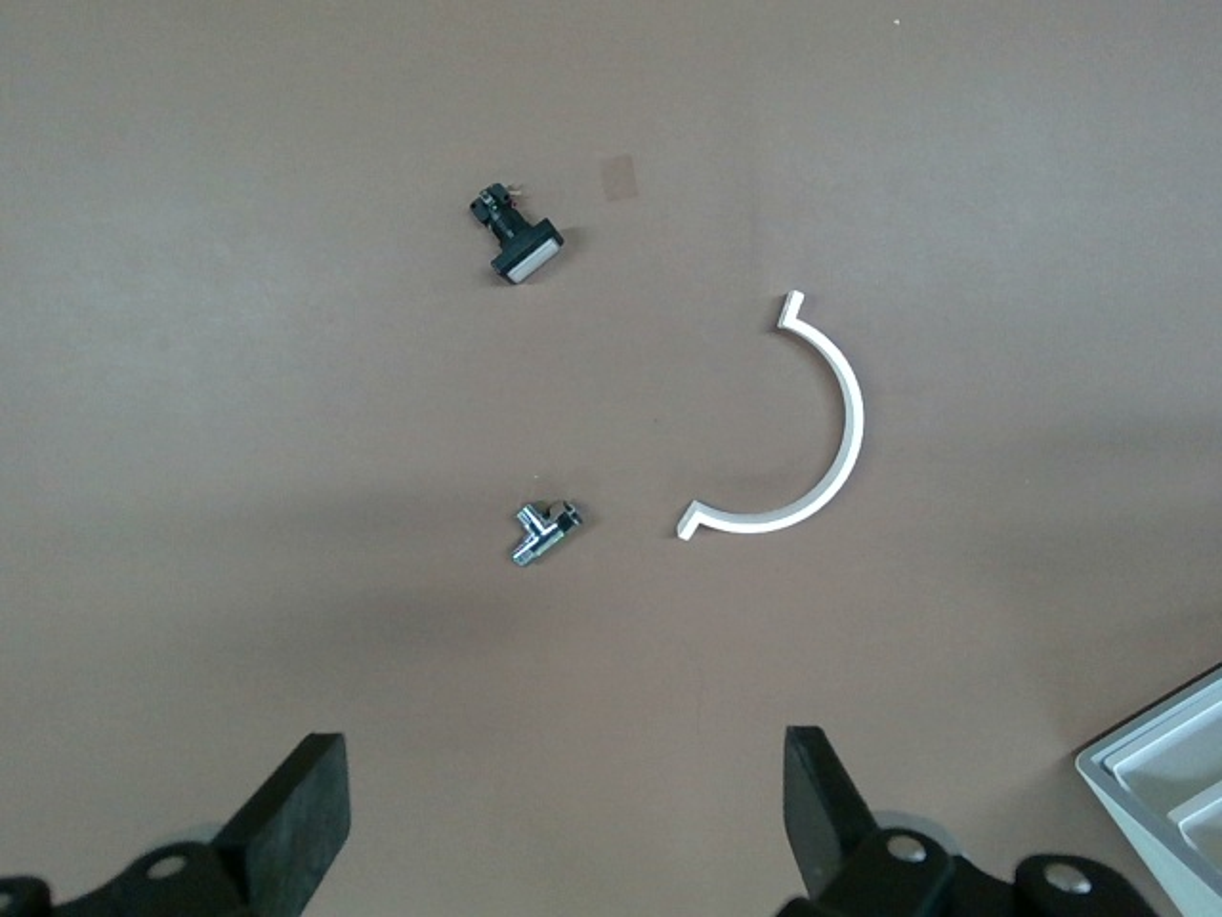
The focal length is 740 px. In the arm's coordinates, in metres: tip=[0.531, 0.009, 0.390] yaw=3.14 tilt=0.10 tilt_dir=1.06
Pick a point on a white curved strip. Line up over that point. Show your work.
White curved strip: at (745, 524)
Spot straight below the gripper: (628, 458)
Error right in the picture ~ 0.086 m
Error up in the picture ~ -0.048 m
Picture right, in the arm's axes = (cos(yaw), sin(yaw)) = (cos(3.14), sin(3.14)) = (-1.000, 0.002)
Picture up, in the arm's axes = (-sin(yaw), cos(yaw)) = (-0.002, -1.000)
Move = error right * picture right + error up * picture up = 0.086 * (-1.000, 0.002) + (-0.048) * (-0.002, -1.000) = (-0.086, 0.048) m
Target = tip + move = (0.531, 0.009) + (-0.086, 0.048) = (0.445, 0.057) m
Length of the move = sqrt((-0.086)**2 + 0.048**2) = 0.098 m
Lined up already (within 0.02 m)? 0.098 >= 0.02, so no
